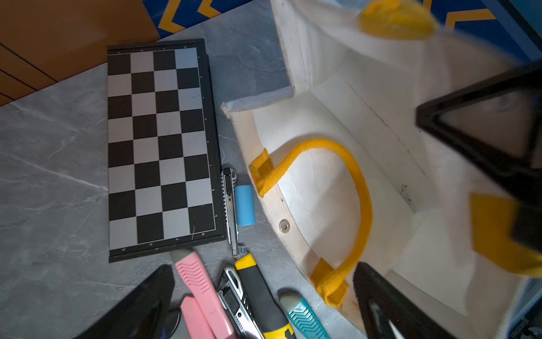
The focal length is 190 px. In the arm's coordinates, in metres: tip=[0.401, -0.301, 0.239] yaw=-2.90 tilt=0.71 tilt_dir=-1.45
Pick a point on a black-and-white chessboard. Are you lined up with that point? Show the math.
Black-and-white chessboard: pixel (166, 207)
Going straight down, the gripper lands at: (252, 233)
Offset right in the image ≈ -0.124 m
Offset up in the image ≈ 0.038 m
Image right, in the arm's axes = (cos(yaw), sin(yaw)) = (cos(-2.90), sin(-2.90)) = (-0.971, -0.239)
Image up, in the arm's axes = (-sin(yaw), cos(yaw)) = (0.239, -0.971)
Move = offset right × image right + offset up × image up = -0.124 × (-0.971, -0.239) + 0.038 × (0.239, -0.971) = (0.129, -0.007) m
New position = tip + move = (0.401, -0.301) + (0.129, -0.007) = (0.530, -0.308) m
Length of the move = √(0.129² + (-0.007)²) = 0.129 m
Lined up (within 0.02 m)? 0.129 ≥ 0.02, so no
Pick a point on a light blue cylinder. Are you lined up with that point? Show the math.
Light blue cylinder: pixel (243, 191)
Going straight down, the gripper lands at: (252, 233)
Offset right in the image ≈ -0.015 m
Offset up in the image ≈ 0.060 m
Image right, in the arm's axes = (cos(yaw), sin(yaw)) = (cos(-2.90), sin(-2.90)) = (-0.971, -0.239)
Image up, in the arm's axes = (-sin(yaw), cos(yaw)) = (0.239, -0.971)
Move = offset right × image right + offset up × image up = -0.015 × (-0.971, -0.239) + 0.060 × (0.239, -0.971) = (0.029, -0.055) m
New position = tip + move = (0.401, -0.301) + (0.029, -0.055) = (0.430, -0.356) m
Length of the move = √(0.029² + (-0.055)²) = 0.062 m
Lined up (within 0.02 m)? 0.062 ≥ 0.02, so no
